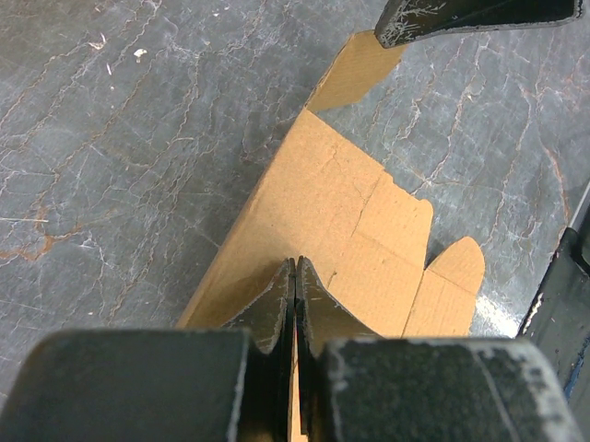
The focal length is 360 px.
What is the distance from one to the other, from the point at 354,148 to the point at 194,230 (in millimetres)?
114

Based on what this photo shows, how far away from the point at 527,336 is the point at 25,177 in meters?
0.37

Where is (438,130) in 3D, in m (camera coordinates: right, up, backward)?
(0.118, 0.079, -0.309)

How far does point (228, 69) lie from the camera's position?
255 mm

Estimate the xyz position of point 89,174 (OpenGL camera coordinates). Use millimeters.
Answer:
(-125, 28, -212)

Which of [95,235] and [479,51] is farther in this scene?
[479,51]

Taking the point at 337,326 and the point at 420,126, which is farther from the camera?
the point at 420,126

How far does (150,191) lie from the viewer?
8.72 inches

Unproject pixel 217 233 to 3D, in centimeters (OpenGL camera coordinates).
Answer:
(-5.3, -0.7, -22.9)

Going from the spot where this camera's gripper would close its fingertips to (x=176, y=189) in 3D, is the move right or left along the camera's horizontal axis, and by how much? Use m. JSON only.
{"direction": "left", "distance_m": 0.076}

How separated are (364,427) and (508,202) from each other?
13.49 inches

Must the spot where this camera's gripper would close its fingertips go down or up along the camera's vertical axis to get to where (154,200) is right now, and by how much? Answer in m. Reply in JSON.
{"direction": "up", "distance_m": 0.033}

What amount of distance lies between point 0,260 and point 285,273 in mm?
167

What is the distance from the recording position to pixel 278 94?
0.868 ft

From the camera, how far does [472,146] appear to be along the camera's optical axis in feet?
1.04

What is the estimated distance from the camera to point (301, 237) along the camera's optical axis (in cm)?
15.6

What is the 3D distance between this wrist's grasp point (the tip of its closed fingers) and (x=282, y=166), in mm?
45

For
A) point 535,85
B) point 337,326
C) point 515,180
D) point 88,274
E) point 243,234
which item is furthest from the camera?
point 535,85

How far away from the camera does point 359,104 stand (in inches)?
11.27

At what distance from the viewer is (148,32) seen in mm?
242

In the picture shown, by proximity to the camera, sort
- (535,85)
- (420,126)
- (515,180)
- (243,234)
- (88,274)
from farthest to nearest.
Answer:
(535,85) > (515,180) > (420,126) > (88,274) > (243,234)

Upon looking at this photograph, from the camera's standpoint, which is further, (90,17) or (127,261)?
(90,17)

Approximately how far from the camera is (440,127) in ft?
1.02

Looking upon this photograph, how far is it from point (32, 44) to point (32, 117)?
1.86 inches

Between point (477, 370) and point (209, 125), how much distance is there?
0.24 meters

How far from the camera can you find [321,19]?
29.2 cm

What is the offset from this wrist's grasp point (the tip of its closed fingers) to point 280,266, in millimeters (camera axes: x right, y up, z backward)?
(-6, 1, 3)
